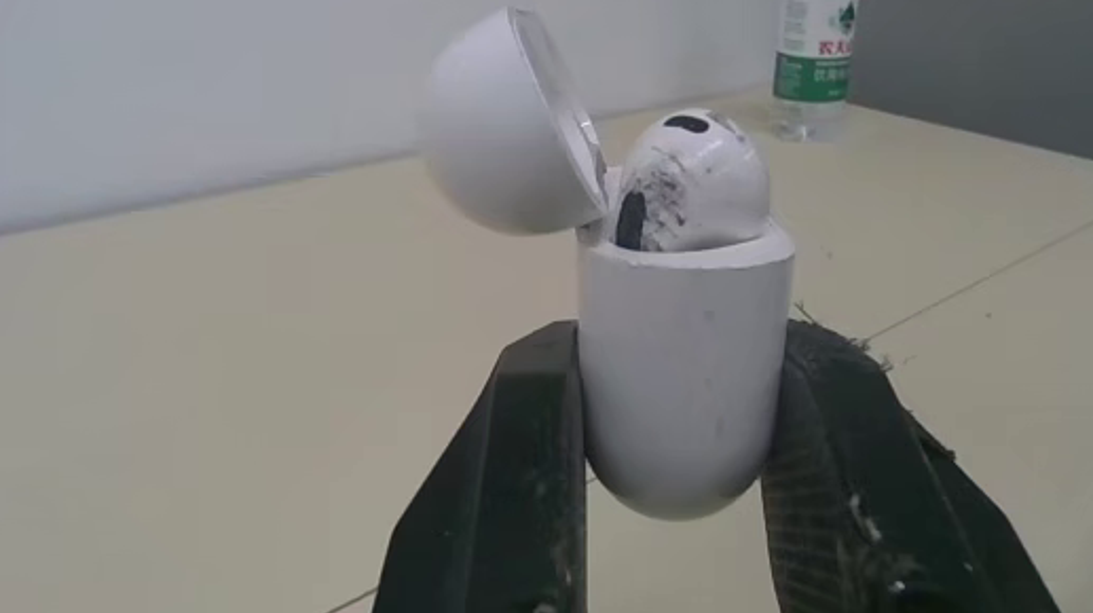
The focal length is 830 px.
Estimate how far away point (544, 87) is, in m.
0.073
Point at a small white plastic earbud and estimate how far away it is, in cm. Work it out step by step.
Position in the image: (692, 180)
Endpoints: (620, 179), (768, 179)
Size in the image = 768 - 620 = 148 px
Real size: about 1.4 cm
Distance = focal length * real size / size in the image = 830 * 1.4 / 148 = 7.9 cm
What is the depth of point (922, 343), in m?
0.393
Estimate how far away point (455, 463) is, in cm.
7.0
